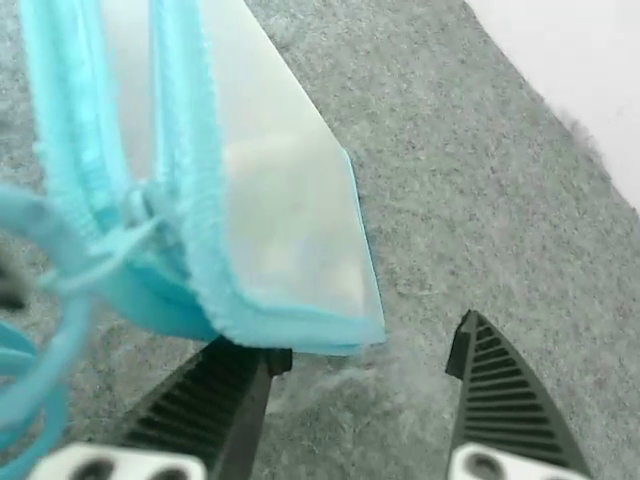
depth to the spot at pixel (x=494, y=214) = 313 mm
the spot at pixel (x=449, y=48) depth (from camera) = 363 mm
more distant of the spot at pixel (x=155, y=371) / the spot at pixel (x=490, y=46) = the spot at pixel (x=490, y=46)
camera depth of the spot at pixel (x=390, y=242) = 285 mm
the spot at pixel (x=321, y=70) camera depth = 322 mm
